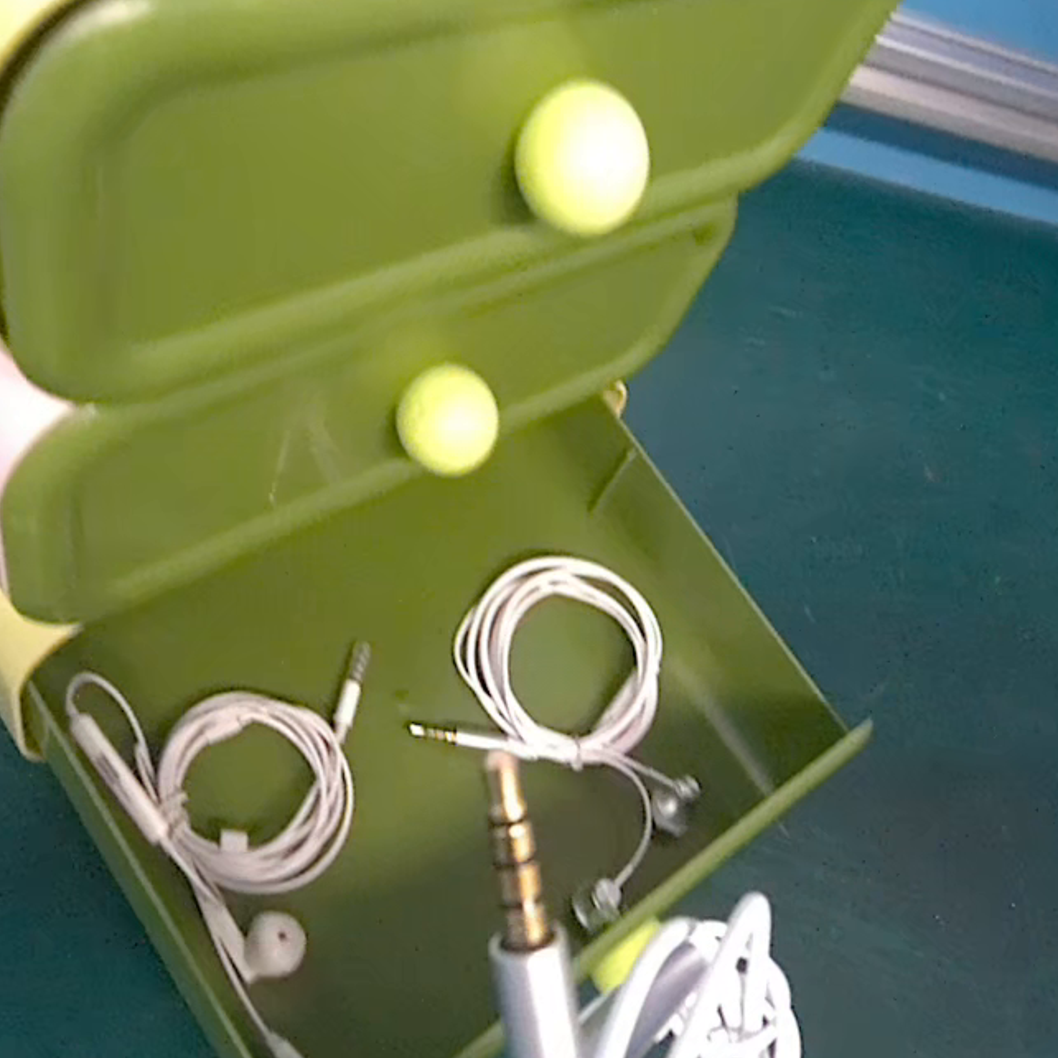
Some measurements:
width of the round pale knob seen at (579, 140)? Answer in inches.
A gripper closing on the round pale knob seen at (579, 140) needs an opening of about 0.9 inches.
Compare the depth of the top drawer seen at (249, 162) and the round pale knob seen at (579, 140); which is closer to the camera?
Of the top drawer seen at (249, 162) and the round pale knob seen at (579, 140), the one in front from the camera's view is the top drawer.
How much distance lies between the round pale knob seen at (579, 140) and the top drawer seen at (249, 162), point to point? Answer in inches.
The 3D distance between the round pale knob seen at (579, 140) and the top drawer seen at (249, 162) comes to 2.2 inches.
